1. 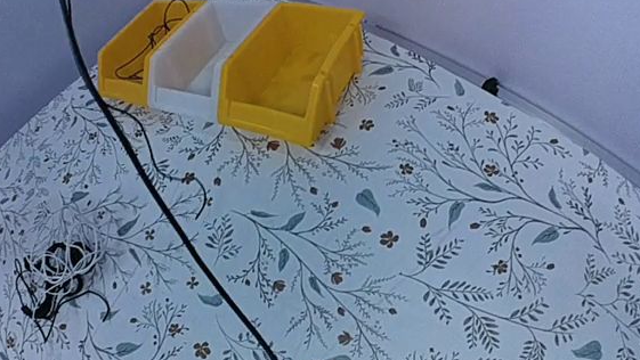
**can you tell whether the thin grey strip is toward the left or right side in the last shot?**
Right

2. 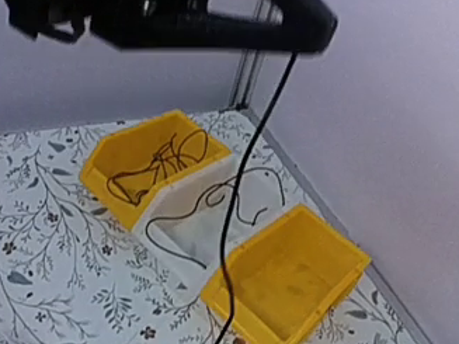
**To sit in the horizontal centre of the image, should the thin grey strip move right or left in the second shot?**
Left

